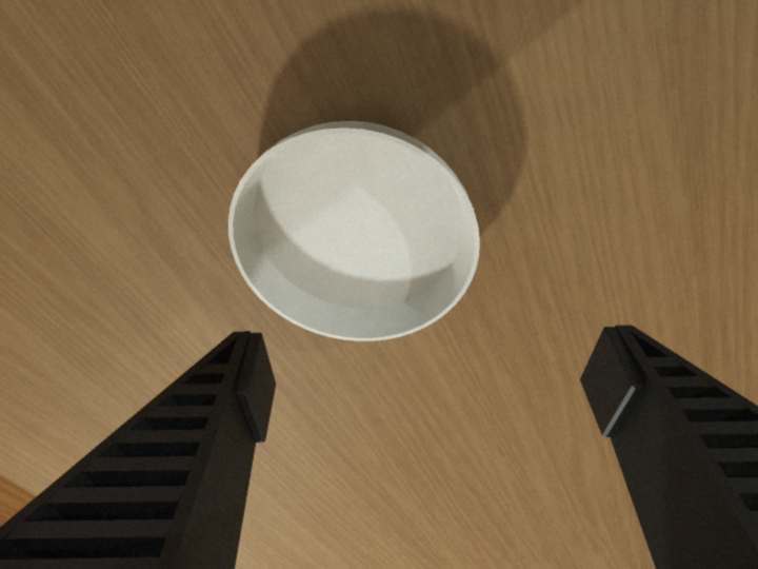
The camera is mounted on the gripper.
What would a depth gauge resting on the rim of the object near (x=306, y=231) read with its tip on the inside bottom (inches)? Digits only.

0.5

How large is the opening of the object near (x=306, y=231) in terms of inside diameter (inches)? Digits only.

3.1

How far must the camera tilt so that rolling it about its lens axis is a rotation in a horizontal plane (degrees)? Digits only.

38

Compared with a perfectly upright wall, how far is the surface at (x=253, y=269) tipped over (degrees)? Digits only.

8

